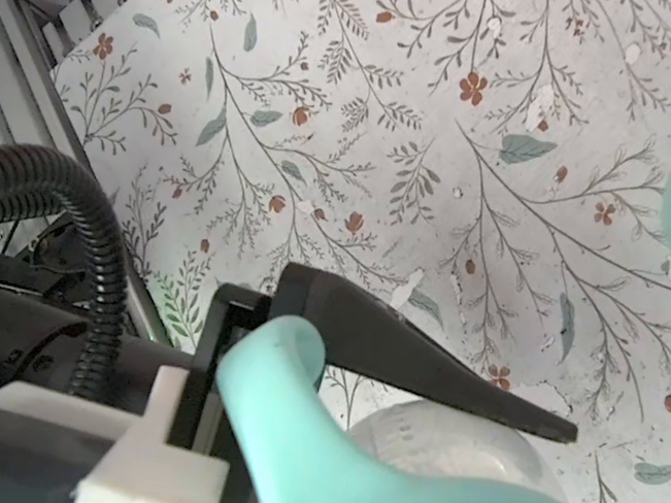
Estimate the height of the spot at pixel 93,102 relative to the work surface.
0.0 centimeters
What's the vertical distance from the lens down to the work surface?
38.0 centimeters
